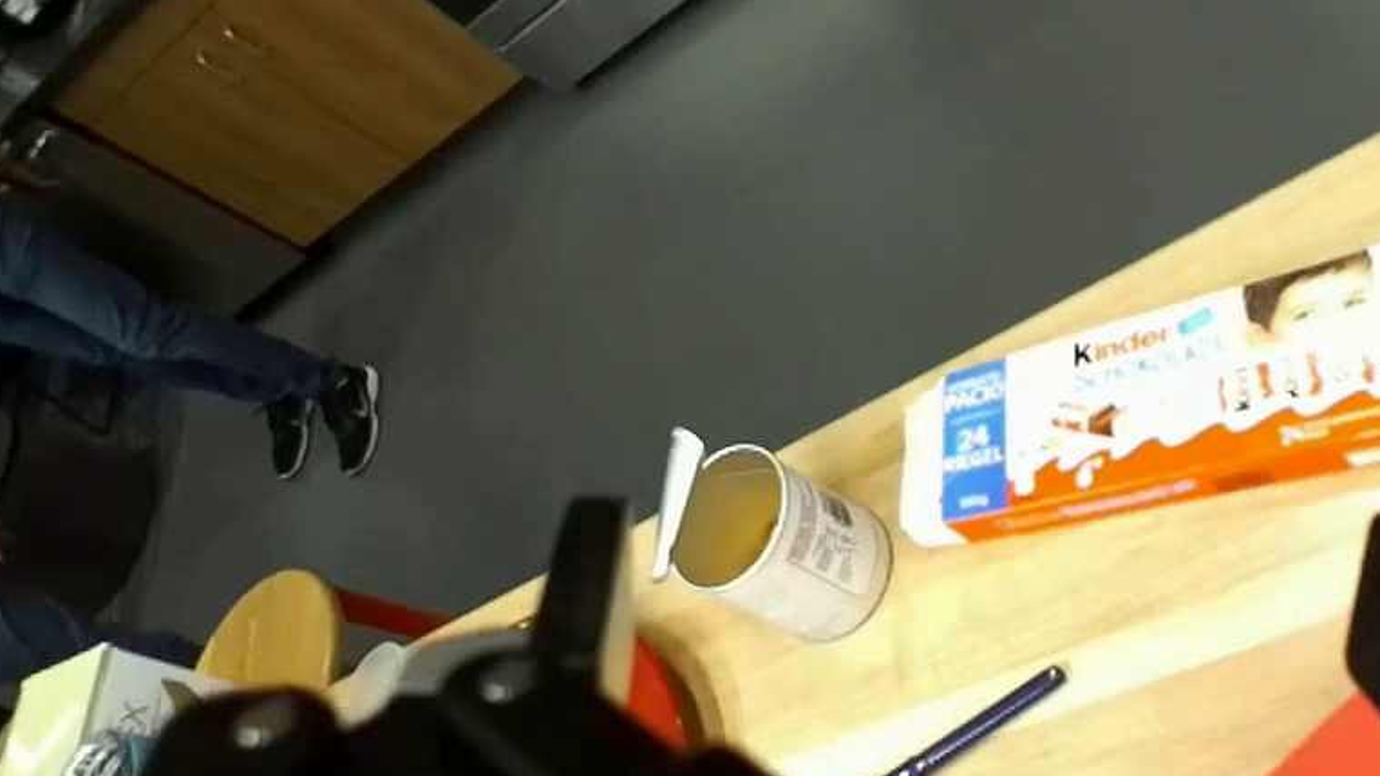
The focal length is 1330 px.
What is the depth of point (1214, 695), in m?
0.559
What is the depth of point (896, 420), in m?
0.748
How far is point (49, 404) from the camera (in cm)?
479.3
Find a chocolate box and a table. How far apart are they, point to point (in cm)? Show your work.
Chocolate box: pixel (1207, 397), depth: about 58.6 cm
Table: pixel (1153, 733), depth: about 57.0 cm
Difference in the image plane: about 14.8 cm
Depth difference = 58.6 - 57.0 = 1.6 cm
Straight-line distance = sqrt(difference in the image plane^2 + depth difference^2) = sqrt(14.8^2 + 1.6^2) = 14.9 cm
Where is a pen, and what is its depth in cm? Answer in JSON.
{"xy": [952, 747], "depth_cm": 62.8}
